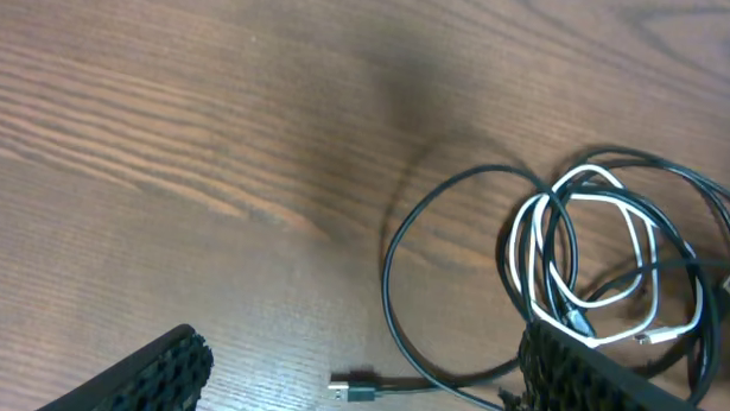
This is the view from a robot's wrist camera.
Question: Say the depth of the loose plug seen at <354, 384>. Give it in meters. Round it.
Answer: around 0.25 m

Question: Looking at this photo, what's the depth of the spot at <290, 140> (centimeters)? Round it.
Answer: around 28 cm

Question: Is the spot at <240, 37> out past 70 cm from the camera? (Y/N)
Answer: N

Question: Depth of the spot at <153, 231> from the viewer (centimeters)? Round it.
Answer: around 26 cm

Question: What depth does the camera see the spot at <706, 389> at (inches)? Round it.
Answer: around 10 in

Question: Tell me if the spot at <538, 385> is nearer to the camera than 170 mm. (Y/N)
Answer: Y

